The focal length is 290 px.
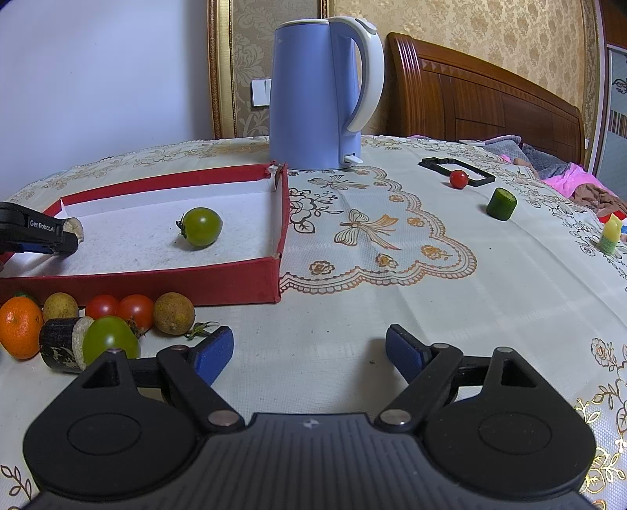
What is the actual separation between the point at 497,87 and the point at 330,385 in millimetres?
1494

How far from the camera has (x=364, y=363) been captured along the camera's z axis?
0.148 m

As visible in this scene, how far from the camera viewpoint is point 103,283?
15.7 cm

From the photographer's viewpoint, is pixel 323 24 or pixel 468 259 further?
pixel 323 24

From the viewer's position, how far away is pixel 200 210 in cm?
23.1

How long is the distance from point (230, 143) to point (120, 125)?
1.830 ft

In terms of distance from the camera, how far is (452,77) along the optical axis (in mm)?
908

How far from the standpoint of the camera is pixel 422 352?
95 mm

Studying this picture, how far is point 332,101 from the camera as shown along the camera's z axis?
36.1 centimetres

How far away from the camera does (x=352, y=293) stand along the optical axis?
195 mm

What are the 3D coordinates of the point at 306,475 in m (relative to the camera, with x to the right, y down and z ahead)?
(-0.001, 0.037, 0.041)

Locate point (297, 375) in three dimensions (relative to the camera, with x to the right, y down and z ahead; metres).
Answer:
(-0.007, 0.058, 0.143)

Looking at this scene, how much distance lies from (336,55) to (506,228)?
309mm

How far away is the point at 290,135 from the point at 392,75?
0.791m

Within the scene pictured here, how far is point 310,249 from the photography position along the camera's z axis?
0.239 meters

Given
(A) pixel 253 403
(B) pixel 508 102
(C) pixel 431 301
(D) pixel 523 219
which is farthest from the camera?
(B) pixel 508 102

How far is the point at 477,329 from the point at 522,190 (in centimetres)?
38.4

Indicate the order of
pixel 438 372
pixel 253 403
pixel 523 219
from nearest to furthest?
pixel 438 372, pixel 253 403, pixel 523 219

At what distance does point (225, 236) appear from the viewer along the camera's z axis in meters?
0.255

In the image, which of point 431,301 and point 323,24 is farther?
point 323,24

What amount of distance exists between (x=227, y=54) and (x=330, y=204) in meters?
0.737

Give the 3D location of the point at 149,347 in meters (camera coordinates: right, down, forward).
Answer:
(-0.097, 0.051, 0.152)
